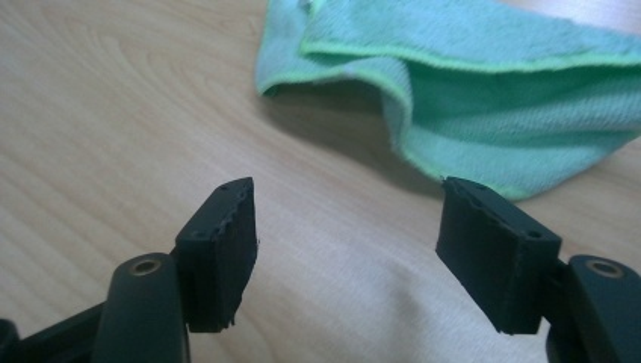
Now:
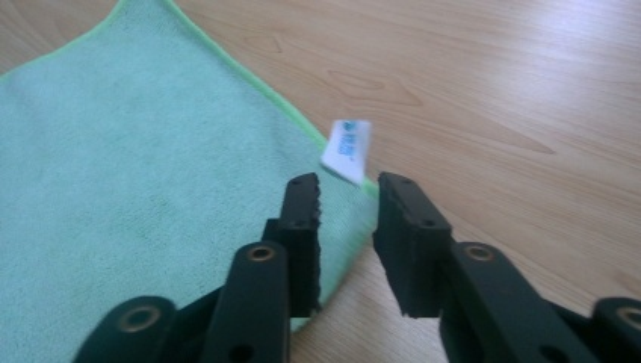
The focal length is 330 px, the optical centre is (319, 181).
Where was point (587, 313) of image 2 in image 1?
hidden
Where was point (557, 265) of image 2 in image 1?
hidden
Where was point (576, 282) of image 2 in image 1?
hidden
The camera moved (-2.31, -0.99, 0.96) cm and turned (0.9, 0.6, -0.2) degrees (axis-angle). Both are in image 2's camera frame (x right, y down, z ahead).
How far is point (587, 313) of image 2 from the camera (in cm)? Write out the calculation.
In image 1: hidden, so can't triangulate
Depth ≈ 12.8 cm
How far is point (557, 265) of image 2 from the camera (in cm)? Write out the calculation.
In image 1: hidden, so can't triangulate
Depth ≈ 14.0 cm
